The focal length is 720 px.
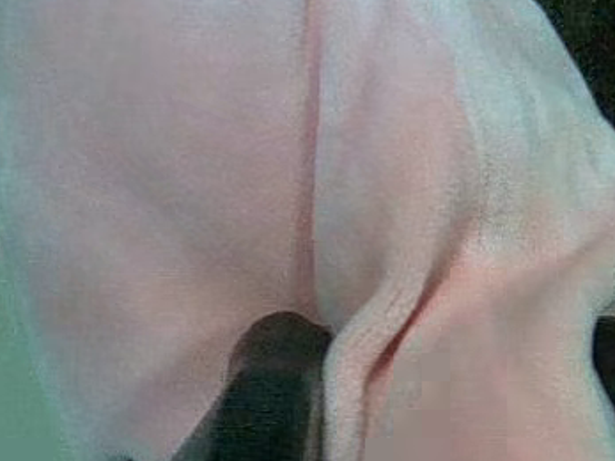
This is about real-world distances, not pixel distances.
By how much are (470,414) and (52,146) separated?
0.282ft

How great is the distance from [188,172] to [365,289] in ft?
0.11

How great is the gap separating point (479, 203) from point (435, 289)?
0.01 m

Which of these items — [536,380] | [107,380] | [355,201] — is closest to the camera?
[536,380]

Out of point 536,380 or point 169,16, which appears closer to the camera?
point 536,380

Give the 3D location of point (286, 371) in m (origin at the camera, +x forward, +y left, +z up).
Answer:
(0.074, 0.002, -0.015)

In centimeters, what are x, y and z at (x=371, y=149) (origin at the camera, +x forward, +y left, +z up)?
(8.5, -0.8, 0.9)

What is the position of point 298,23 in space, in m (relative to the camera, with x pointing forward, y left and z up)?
(0.095, 0.001, 0.026)

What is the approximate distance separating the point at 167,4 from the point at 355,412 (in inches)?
2.54

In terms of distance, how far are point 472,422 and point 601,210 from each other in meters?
0.03

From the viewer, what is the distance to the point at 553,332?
6.8 centimetres

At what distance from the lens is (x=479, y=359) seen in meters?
0.07

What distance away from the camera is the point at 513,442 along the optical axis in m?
0.06

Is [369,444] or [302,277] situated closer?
[369,444]

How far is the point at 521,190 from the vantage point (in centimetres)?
7.8

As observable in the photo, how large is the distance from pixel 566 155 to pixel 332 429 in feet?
0.14

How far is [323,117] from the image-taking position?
0.09 m

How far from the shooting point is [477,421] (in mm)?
63

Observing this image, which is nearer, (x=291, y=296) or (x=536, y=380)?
(x=536, y=380)

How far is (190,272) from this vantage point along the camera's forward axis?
107mm

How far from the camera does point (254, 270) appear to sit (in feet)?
0.33

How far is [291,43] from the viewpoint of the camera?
9.6cm

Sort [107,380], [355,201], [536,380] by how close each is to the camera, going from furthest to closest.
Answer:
[107,380] → [355,201] → [536,380]
